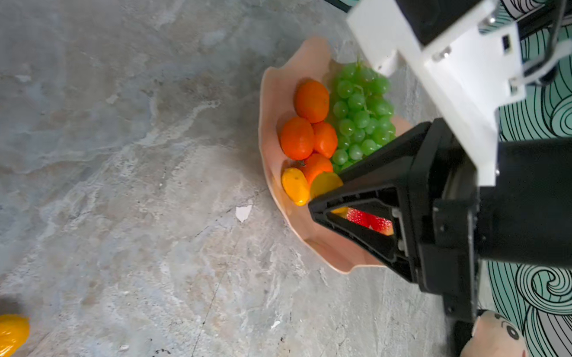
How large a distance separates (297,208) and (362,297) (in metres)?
0.154

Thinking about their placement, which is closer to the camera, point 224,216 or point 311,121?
point 224,216

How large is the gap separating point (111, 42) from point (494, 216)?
31.4cm

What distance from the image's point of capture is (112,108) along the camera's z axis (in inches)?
10.31

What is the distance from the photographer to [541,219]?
0.110 metres

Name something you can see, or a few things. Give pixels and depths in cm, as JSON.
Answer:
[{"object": "fruit bowl", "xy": [272, 95], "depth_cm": 30.0}]

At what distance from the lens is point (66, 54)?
0.255 metres

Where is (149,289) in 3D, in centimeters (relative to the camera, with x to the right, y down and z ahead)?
(-11.0, 8.5, 23.8)

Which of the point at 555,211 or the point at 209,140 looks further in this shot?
the point at 209,140

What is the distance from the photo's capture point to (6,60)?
0.765ft

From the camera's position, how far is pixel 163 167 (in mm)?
271

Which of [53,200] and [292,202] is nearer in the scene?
[53,200]

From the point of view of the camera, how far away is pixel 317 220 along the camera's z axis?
0.196 meters

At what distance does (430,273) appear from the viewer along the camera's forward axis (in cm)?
12.3

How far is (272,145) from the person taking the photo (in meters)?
0.304

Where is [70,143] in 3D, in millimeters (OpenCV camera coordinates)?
(-163, -24, 239)

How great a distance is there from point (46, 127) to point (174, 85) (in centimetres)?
10.8

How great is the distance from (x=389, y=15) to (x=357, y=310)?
0.322 meters
